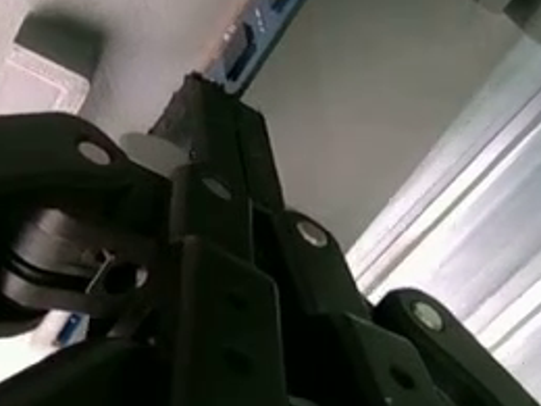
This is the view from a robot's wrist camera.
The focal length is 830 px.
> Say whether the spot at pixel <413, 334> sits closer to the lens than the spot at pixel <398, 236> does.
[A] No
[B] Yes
B
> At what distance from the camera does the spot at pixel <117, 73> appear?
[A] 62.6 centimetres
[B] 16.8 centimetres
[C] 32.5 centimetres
B
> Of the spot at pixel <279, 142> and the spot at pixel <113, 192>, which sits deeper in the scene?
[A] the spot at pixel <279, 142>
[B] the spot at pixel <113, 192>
A
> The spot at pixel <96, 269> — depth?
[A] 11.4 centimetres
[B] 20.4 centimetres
A
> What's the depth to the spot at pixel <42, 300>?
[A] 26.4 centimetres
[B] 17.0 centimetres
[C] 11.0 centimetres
C
